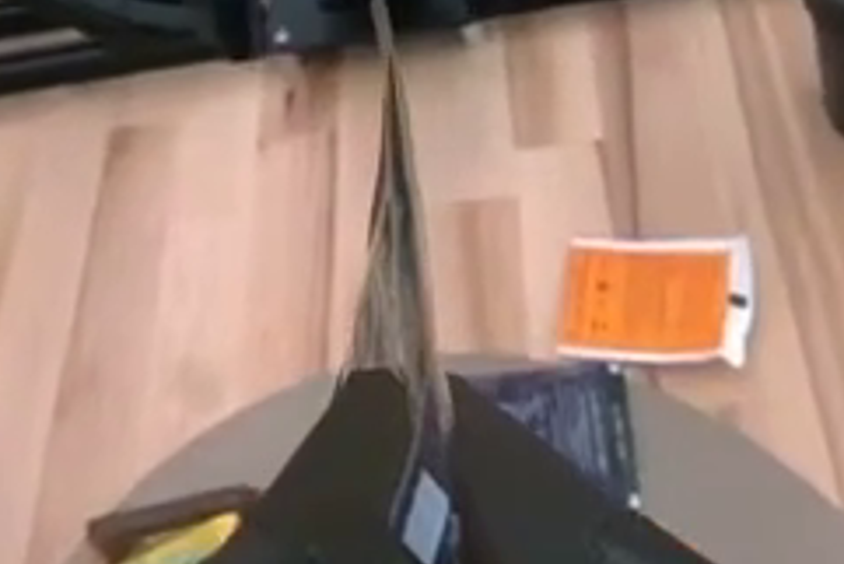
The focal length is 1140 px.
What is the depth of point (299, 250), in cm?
58.0
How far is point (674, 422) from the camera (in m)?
0.47
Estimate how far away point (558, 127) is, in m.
0.58
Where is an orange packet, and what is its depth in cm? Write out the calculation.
Position in the image: (660, 296)
Endpoints: (566, 297), (755, 303)
Size in the image = sqrt((755 - 566)^2 + (303 - 297)^2) = 189 px
Physical size: about 8.1 cm
Distance = focal length * physical size / size in the image = 1140 * 8.1 / 189 = 48.9 cm
